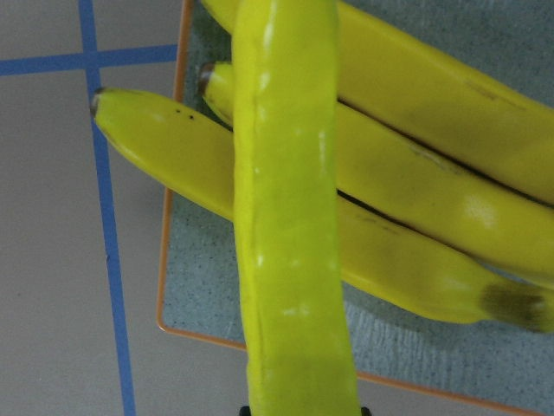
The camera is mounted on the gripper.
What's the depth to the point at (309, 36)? Maybe 123 mm.
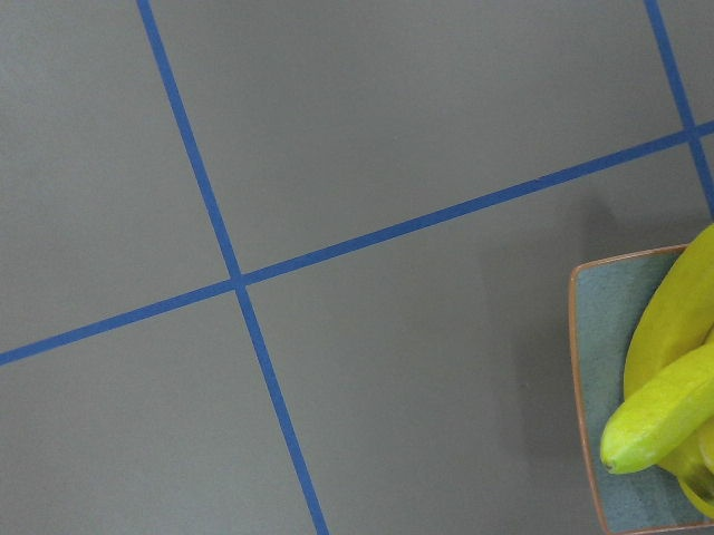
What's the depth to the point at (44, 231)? Maybe 453 mm.
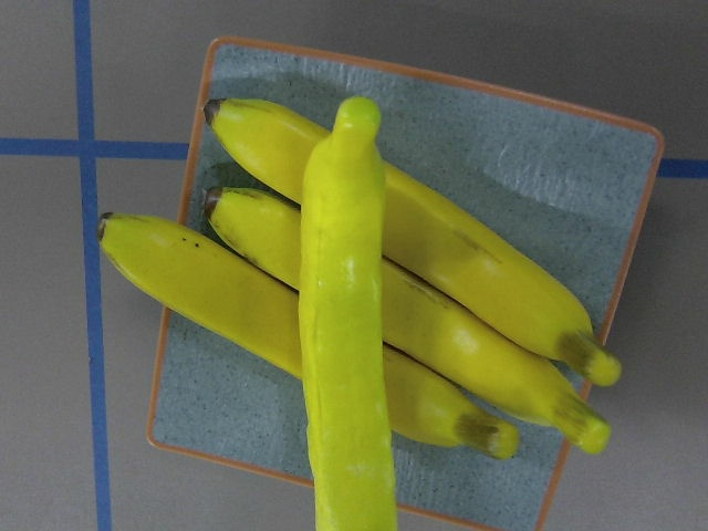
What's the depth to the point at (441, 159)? Maybe 246 mm.
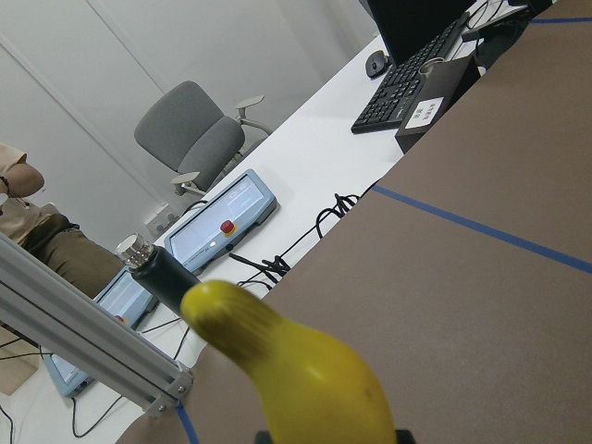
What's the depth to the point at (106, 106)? Maybe 2160 mm.
